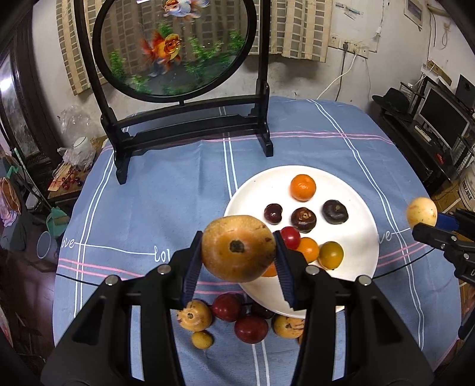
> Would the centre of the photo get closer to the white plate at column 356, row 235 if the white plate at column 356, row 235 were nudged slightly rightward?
No
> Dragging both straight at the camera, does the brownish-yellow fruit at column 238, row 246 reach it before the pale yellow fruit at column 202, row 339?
Yes
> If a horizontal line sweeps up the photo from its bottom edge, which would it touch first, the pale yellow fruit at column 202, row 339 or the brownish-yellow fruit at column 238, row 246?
The pale yellow fruit
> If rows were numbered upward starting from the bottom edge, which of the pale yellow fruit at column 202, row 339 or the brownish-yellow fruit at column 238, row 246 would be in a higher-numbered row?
The brownish-yellow fruit
